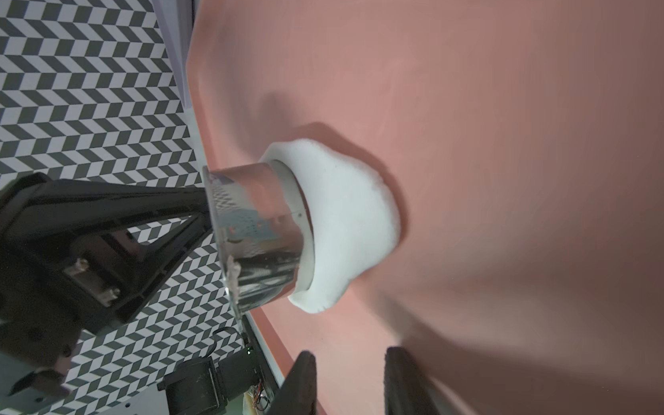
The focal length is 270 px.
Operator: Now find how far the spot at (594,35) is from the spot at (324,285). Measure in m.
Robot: About 0.099 metres
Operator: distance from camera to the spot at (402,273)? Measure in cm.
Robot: About 8.4 centimetres
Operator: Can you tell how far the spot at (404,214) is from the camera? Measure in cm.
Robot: About 7.5 centimetres
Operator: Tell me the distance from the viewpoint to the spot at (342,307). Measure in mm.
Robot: About 129 millimetres
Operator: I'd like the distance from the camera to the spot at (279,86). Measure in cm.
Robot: About 11.5 centimetres
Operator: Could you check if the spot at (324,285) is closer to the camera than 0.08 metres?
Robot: No
